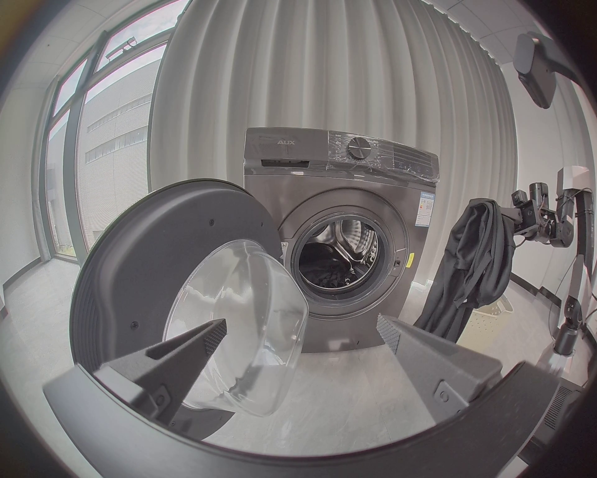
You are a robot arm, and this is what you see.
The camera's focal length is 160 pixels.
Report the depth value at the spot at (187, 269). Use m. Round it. 0.14
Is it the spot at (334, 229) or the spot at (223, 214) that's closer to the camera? spot at (223, 214)
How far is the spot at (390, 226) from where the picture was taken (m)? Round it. 0.45
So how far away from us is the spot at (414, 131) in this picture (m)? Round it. 0.69
